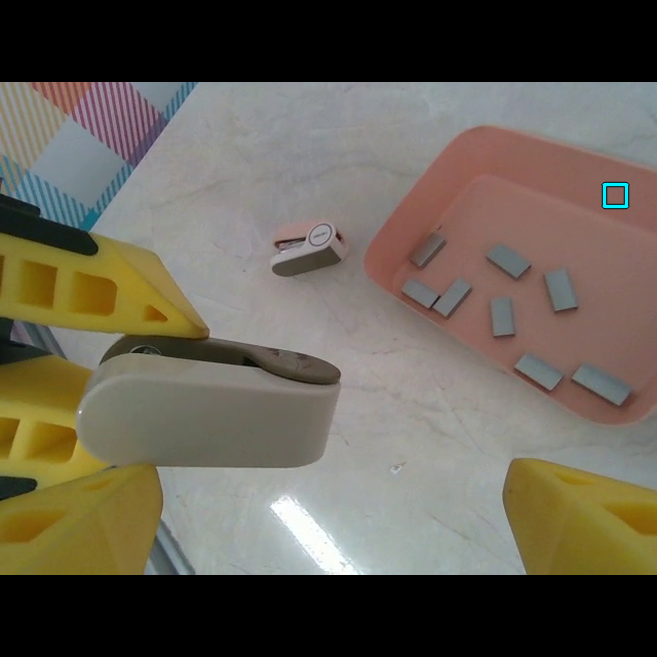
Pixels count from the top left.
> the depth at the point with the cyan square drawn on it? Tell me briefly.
I'd estimate 9.3 inches.
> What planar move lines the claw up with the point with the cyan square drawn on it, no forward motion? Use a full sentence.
Move 6.7 inches to the right and 1.6 inches up to align with the point with the cyan square drawn on it.
